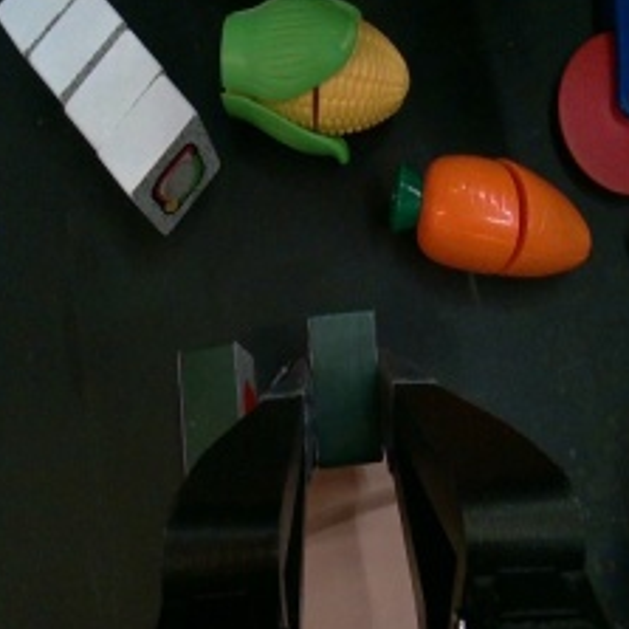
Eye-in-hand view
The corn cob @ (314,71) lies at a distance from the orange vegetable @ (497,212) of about 3.2 in.
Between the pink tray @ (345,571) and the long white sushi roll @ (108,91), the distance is 6.7 in.
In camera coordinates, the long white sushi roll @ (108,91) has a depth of 6.8 in.
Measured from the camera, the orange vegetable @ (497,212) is 6.7 in away.
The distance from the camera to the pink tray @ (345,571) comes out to 6.9 in.
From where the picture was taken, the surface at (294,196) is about 8.1 in away.
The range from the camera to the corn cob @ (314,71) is 6.8 in.
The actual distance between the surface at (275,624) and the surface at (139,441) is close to 5.4 in.
